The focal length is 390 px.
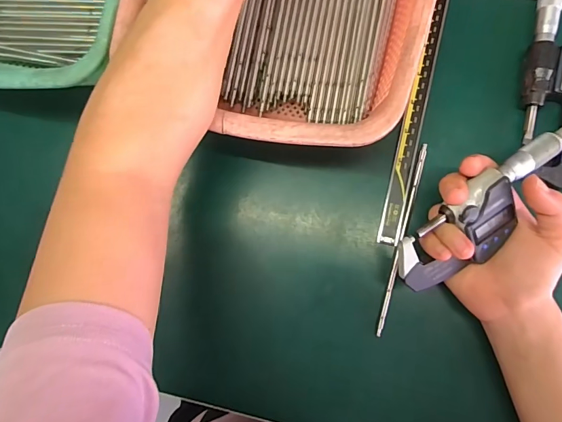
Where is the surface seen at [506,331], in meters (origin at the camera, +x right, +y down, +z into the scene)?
(0.162, 0.087, 0.274)

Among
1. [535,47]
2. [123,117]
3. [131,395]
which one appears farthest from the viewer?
[535,47]

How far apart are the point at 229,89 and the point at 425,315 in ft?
0.832

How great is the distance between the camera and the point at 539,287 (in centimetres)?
25.6

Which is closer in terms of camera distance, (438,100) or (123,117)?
(123,117)

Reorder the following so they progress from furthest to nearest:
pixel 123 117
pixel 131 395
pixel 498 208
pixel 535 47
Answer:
1. pixel 535 47
2. pixel 498 208
3. pixel 123 117
4. pixel 131 395

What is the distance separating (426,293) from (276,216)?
141 mm

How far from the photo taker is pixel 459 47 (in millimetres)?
343

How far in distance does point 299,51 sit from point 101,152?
19.2 cm

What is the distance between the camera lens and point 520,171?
0.264 meters

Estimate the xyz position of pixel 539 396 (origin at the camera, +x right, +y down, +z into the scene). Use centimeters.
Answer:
(18.1, 12.9, 26.5)

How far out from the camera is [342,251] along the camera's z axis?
33.3cm

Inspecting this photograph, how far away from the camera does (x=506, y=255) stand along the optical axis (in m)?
0.270

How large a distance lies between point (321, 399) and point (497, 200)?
20.5cm

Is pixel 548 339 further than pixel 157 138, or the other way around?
pixel 548 339

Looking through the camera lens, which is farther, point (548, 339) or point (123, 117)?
point (548, 339)

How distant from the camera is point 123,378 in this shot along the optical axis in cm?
18.5

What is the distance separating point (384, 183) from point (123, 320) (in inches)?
8.95

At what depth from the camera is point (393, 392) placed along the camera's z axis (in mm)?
312

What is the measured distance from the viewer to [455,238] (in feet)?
0.858

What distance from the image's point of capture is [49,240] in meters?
0.214

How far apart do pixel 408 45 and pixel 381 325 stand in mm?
213

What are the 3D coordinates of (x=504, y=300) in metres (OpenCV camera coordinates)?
(0.157, 0.062, 0.268)
